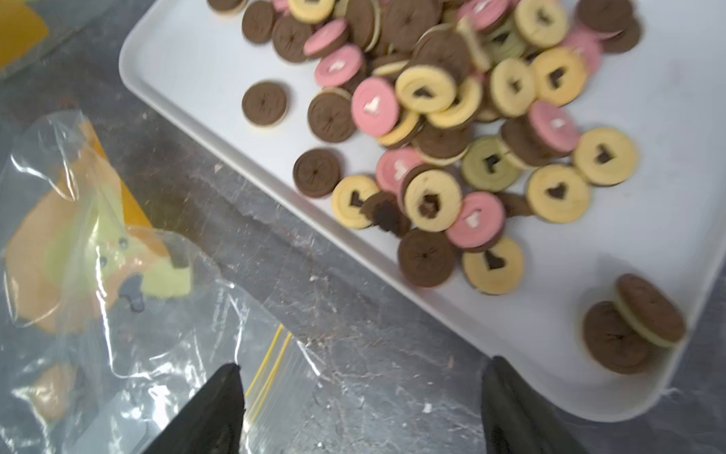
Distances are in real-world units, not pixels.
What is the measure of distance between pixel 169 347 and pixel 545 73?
0.890 ft

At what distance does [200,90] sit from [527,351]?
0.860 feet

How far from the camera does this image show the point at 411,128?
7.80 inches

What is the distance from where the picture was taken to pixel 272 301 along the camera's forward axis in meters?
0.212

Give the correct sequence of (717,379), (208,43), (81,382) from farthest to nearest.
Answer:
(208,43) → (81,382) → (717,379)

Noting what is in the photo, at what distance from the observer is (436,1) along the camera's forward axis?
0.619ft

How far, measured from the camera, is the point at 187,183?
235 mm

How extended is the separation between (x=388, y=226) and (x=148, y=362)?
0.539ft

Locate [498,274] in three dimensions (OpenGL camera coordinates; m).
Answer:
(0.072, -0.023, -0.188)

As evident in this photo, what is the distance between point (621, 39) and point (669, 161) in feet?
0.245

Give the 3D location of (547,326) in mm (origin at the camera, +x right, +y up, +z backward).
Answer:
(96, -47, -186)

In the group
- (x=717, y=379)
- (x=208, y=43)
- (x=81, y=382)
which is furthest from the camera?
(x=208, y=43)

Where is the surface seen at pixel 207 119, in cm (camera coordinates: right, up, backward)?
(-11.1, 7.3, -24.1)

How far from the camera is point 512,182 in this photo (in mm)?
195

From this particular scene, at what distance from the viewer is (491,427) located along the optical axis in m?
0.096

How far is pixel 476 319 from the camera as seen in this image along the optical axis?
19.2cm

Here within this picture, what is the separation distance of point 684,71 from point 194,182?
0.312 metres

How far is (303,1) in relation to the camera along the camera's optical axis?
8.52 inches

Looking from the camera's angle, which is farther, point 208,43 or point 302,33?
point 208,43

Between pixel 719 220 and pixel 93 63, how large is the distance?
433mm

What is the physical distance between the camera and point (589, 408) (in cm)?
17.8

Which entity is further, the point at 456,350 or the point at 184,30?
the point at 184,30

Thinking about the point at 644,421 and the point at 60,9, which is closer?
the point at 644,421
